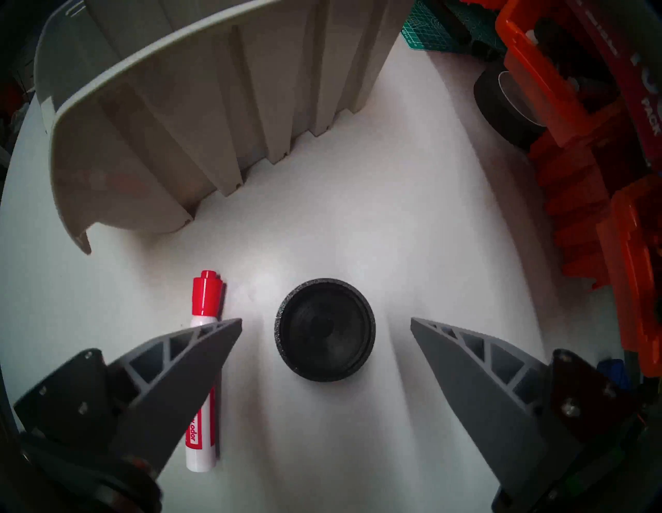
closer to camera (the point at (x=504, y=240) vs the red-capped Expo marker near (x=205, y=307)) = The red-capped Expo marker near (x=205, y=307)
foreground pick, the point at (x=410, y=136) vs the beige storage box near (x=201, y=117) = The beige storage box near (x=201, y=117)
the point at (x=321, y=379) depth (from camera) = 5.2 inches
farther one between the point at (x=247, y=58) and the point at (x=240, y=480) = The point at (x=240, y=480)
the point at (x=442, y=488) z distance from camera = 5.9 inches
